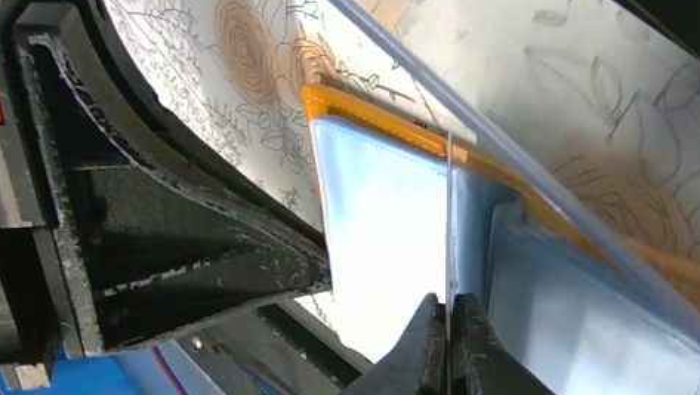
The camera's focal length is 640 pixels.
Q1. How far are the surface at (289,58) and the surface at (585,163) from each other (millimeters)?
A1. around 112 mm

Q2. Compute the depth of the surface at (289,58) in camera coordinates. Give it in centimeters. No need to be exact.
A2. around 21 cm

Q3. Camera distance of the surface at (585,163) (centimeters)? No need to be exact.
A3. around 13 cm

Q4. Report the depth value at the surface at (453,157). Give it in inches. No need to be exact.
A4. around 6 in

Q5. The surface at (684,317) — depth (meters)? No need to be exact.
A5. around 0.12 m

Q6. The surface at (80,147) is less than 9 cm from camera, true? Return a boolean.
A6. false

